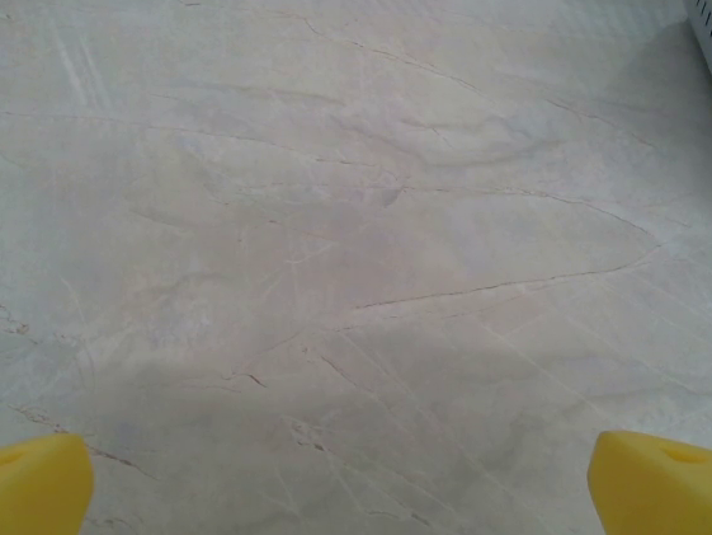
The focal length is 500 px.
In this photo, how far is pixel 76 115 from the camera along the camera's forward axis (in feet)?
0.701

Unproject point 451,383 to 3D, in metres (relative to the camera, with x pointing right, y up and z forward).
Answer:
(0.029, -0.035, 0.151)

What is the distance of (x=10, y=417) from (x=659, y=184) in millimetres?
247

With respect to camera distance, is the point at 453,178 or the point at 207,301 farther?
the point at 453,178

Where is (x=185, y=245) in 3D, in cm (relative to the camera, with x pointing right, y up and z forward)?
(-6.1, 0.8, 17.5)

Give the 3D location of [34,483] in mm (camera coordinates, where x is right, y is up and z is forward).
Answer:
(-51, -34, 76)

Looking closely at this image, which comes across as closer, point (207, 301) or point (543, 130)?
point (207, 301)

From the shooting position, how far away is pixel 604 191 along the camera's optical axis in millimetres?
205

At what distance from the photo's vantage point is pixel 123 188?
0.190m

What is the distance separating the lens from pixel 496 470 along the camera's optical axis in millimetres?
137

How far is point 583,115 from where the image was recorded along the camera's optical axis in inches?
9.22

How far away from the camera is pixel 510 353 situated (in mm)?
159

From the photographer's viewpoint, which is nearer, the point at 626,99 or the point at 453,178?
the point at 453,178

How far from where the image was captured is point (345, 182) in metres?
0.199

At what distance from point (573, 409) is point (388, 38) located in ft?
0.670

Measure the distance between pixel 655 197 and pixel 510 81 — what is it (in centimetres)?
8.8

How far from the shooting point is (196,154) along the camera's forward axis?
0.203 m

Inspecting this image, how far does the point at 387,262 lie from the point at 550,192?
0.252 ft

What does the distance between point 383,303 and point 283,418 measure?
0.165 ft

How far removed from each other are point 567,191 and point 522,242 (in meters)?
0.036

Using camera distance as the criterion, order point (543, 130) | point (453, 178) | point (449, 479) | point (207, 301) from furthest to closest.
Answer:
point (543, 130)
point (453, 178)
point (207, 301)
point (449, 479)

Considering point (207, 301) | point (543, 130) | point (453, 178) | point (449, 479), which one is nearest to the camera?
point (449, 479)

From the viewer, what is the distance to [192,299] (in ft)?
0.533
